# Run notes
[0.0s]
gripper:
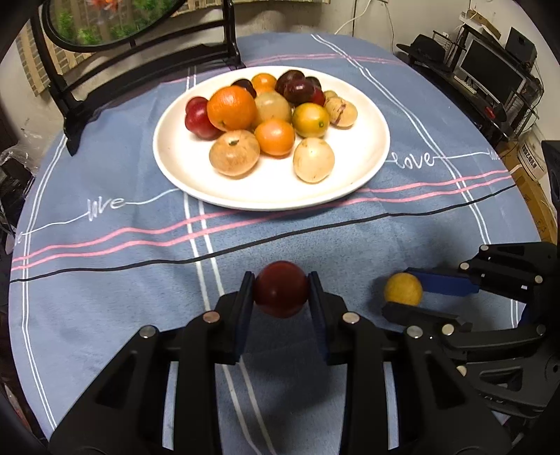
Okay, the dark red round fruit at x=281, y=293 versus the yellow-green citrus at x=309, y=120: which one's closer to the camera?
The dark red round fruit.

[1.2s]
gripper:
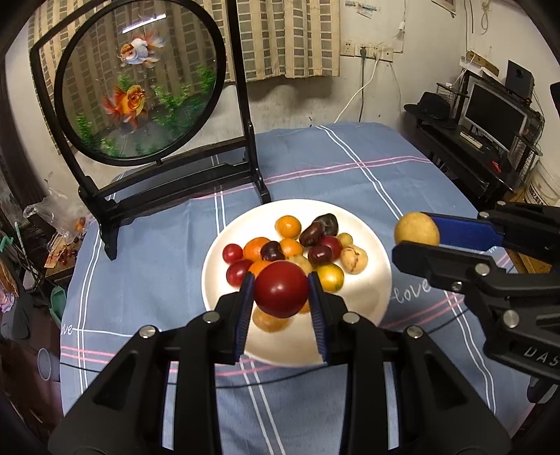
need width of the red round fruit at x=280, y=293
About 2.9 cm.

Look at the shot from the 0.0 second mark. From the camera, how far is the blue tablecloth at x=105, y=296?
About 13.7 cm.

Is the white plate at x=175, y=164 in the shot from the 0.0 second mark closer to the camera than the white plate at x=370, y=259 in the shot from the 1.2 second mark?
Yes.

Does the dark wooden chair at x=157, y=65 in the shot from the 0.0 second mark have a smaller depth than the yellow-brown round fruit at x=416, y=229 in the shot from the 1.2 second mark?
No.

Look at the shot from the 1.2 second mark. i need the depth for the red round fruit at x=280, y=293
About 10.4 cm.

